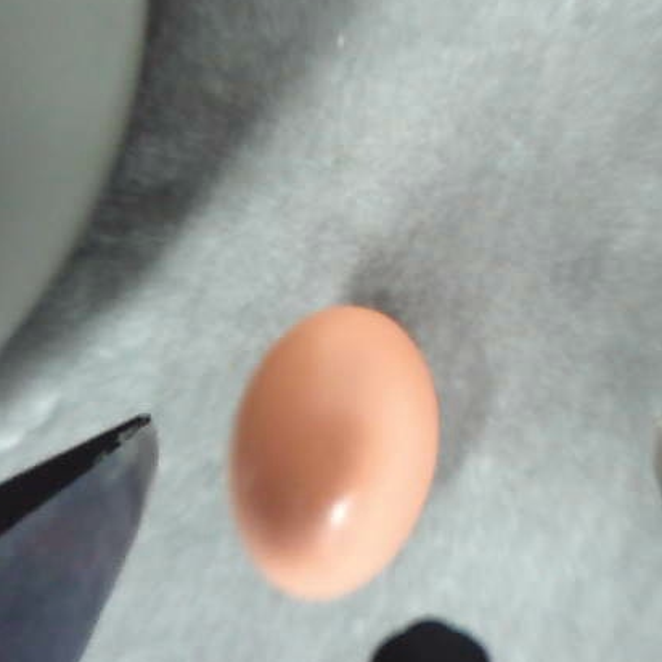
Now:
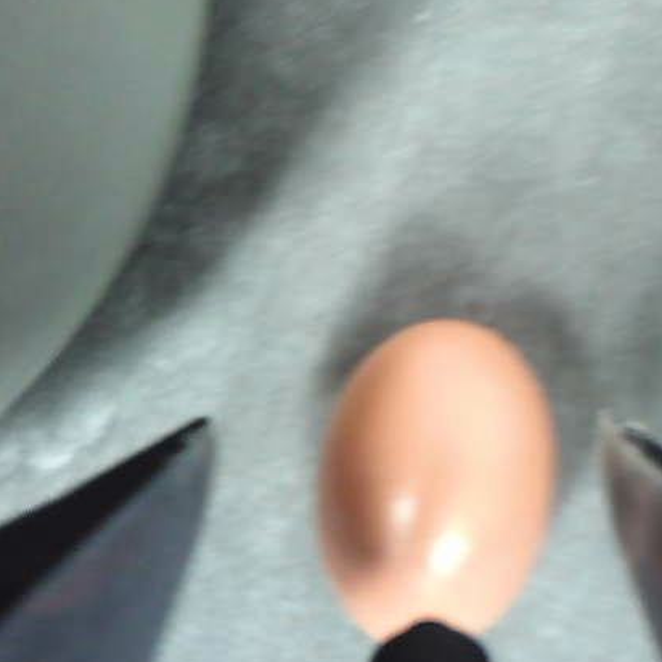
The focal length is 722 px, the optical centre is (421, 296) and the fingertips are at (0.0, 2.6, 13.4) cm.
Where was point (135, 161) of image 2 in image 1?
[73, 170]
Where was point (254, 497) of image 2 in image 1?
[184, 472]
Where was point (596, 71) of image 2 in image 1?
[489, 90]
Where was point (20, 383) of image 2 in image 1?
out of view
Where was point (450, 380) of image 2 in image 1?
[347, 357]
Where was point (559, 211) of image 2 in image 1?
[456, 211]
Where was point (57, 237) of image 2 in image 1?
[1, 234]
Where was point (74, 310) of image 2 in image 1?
[19, 301]
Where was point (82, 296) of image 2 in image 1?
[26, 288]
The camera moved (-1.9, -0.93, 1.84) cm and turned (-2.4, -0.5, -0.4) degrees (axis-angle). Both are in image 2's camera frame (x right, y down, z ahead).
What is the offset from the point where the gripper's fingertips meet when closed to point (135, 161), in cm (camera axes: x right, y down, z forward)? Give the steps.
Same point in image 1: (73, 170)
Lens distortion: small
With the camera's turn undone = (73, 170) rotated by (2.4, 0.5, 0.4) degrees = (79, 137)
Disparity in x = 79 - 135 = -56 px
Pixels from centre = 79 - 421 = -342 px
Depth = (focal length * move right - pixels from centre * move ahead) / disparity = (722 * (-1.9) - (-342) * 1.84) / (-56) = (-1371.8 - (-629.28)) / (-56) = -742.52 / (-56) = 13.3 cm
Right of the camera = (x - centre x) * depth / focal length = (135 - 421) * 13.3 / 722 = -5.3 cm
Down from the camera = (y - centre y) * depth / focal length = (161 - 296) * 13.3 / 722 = -2.5 cm
From the fingertips = (right, down, depth) - fingertips = (-5.3, -2.5, 13.3) - (0.0, 2.6, 13.4) = (-5.3, -5.1, -0.1) cm
Between the fingers? no
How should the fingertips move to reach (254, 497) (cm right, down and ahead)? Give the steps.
Same point in image 1: (184, 472)
Lens distortion: small
With the camera's turn undone = (184, 472) rotated by (2.4, 0.5, 0.4) degrees = (192, 438)
Disparity in x = 192 - 254 = -62 px
Pixels from centre = 192 - 421 = -229 px
Depth = (focal length * move right - pixels from centre * move ahead) / disparity = (722 * (-1.9) - (-229) * 1.84) / (-62) = (-1371.8 - (-421.36)) / (-62) = -950.44 / (-62) = 15.3 cm
Right of the camera = (x - centre x) * depth / focal length = (254 - 421) * 15.3 / 722 = -3.5 cm
Down from the camera = (y - centre y) * depth / focal length = (497 - 296) * 15.3 / 722 = 4.3 cm
From the fingertips = (right, down, depth) - fingertips = (-3.5, 4.3, 15.3) - (0.0, 2.6, 13.4) = (-3.5, 1.7, 1.9) cm
Between the fingers? no
